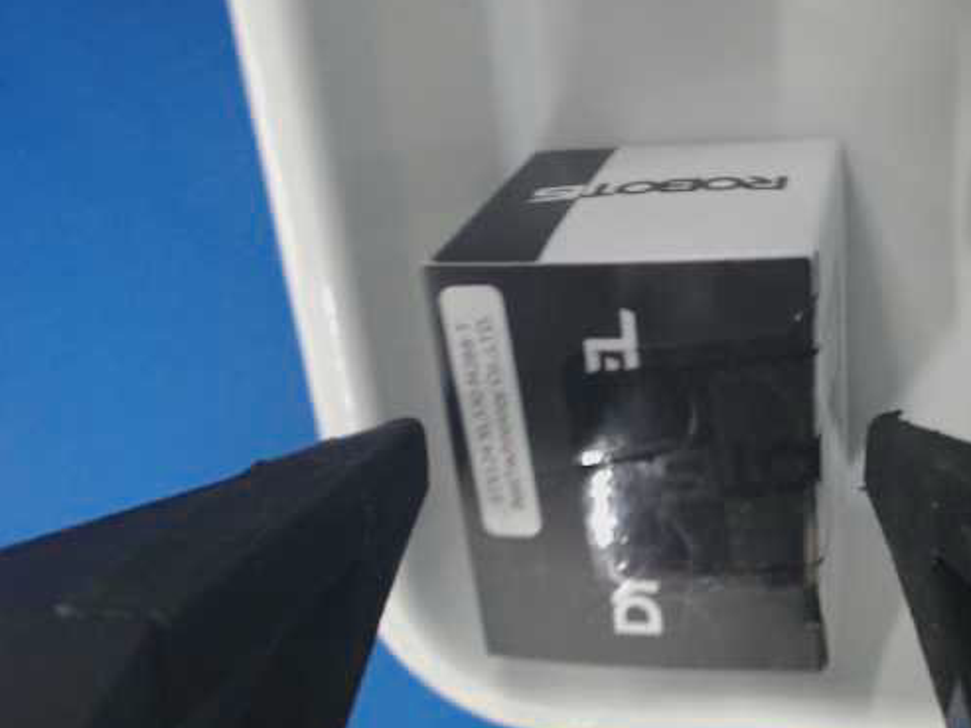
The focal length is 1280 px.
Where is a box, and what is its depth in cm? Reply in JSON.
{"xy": [636, 304], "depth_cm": 14.5}
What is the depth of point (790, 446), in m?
0.15
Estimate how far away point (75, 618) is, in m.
0.09
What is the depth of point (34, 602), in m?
0.09
